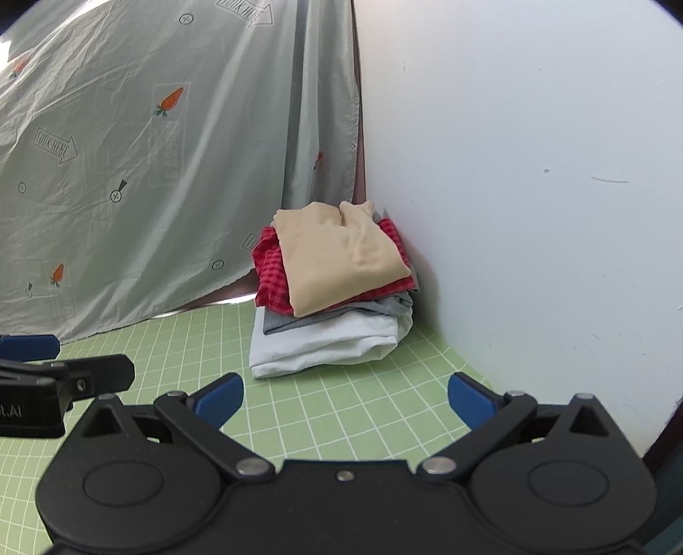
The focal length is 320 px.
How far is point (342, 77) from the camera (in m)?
0.53
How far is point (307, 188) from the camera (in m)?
0.64
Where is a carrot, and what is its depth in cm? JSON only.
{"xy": [169, 103], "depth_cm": 46.6}
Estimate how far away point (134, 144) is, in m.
0.48
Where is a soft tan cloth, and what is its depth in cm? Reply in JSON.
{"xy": [337, 255], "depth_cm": 43.3}
